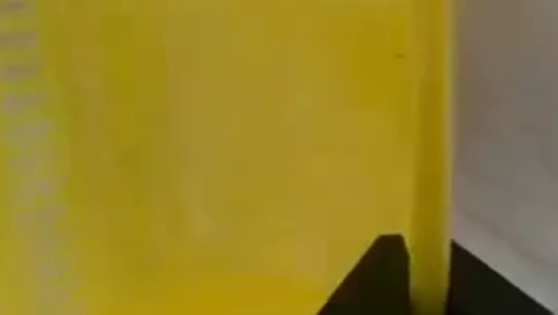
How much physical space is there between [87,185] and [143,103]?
2.9 centimetres

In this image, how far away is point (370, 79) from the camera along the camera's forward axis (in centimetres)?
14.9

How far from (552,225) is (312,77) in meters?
0.067

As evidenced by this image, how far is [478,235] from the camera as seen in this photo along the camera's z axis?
0.155 m

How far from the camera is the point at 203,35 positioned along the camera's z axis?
0.517 feet

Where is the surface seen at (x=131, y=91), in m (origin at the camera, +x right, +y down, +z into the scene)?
(-0.036, -0.017, 0.167)

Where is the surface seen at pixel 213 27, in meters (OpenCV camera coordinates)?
(-0.015, -0.031, 0.156)

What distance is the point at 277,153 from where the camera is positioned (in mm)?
160

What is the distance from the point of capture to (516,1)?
0.446 ft

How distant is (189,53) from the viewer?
6.30 inches

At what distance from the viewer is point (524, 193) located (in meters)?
0.149

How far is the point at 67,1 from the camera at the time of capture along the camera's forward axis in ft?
0.545

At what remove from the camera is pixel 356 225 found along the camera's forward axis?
15.9cm

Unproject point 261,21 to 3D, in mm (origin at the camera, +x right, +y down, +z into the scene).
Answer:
(-3, -32, 152)
